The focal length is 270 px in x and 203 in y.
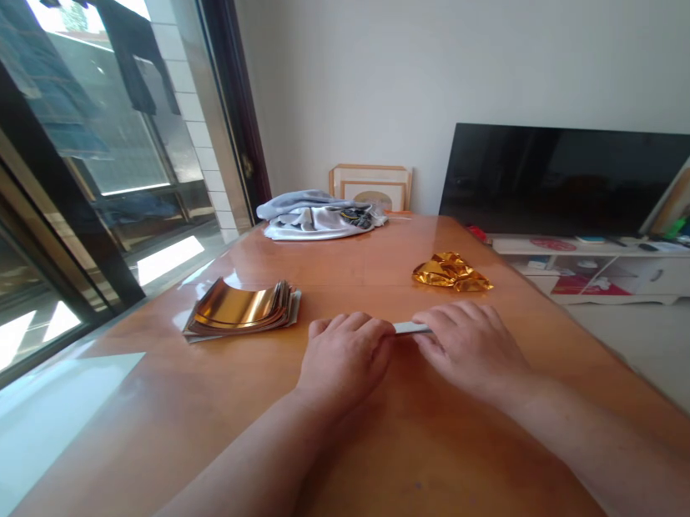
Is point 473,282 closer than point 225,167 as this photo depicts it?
Yes

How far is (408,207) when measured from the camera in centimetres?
159.7

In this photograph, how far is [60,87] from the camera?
149.6 centimetres

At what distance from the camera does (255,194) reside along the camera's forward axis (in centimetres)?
144.8

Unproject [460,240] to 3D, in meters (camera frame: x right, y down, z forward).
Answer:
(0.401, -0.083, 0.854)

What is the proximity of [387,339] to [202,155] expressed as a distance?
152.7 cm

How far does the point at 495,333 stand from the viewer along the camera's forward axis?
0.835 feet

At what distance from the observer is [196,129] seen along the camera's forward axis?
129.6 centimetres

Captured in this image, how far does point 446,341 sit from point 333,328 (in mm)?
125

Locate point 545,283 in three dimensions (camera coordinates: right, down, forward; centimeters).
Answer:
(120.5, 19.9, 142.9)

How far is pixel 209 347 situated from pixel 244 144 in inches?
48.85

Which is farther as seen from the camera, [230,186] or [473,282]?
[230,186]

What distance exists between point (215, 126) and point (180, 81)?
0.23 metres

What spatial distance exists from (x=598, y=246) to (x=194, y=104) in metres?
2.31

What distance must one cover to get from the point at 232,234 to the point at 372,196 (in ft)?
2.94

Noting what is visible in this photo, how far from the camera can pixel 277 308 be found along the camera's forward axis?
17.56 inches

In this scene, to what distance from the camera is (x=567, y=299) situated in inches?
62.44

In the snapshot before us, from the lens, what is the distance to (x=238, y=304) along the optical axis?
0.47m

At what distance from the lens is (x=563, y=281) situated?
5.378ft

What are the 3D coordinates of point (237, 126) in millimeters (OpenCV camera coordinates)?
(-452, -774, 1241)
